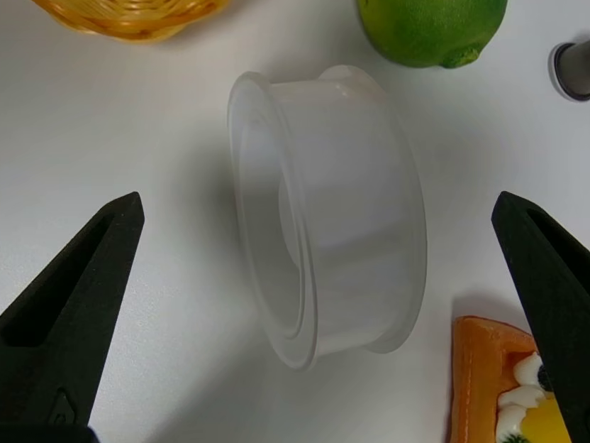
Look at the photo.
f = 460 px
Work out how far the lime at 433,11 is from the camera's viewpoint. I need it in inches. Roughly is fine.
about 8 in
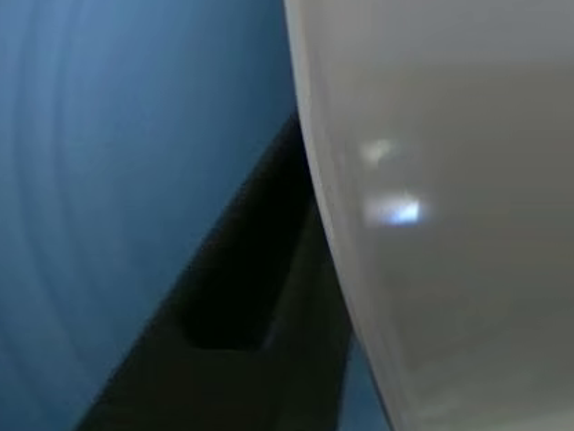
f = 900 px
Work out how far the tub at 497,80 is from the camera's viewpoint. I need it in inches. Roughly is fine.
about 3 in
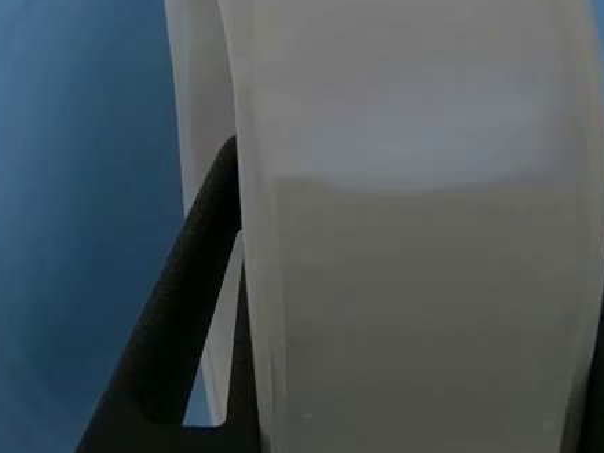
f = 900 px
Work out how far the translucent white tub at 416,209 is from the camera's viewpoint. I need it in inches. Roughly is fine.
about 3 in
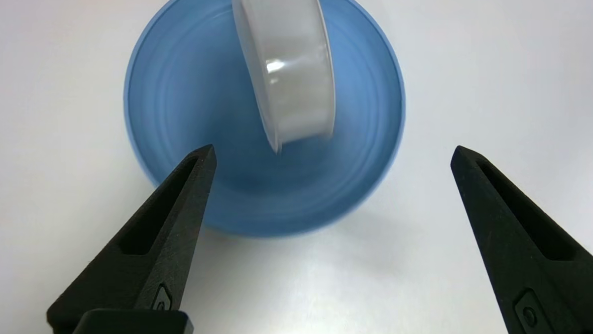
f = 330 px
Work out how far the plate at 171,103 is from the camera's viewpoint. I need it in inches. Roughly is fine.
about 10 in
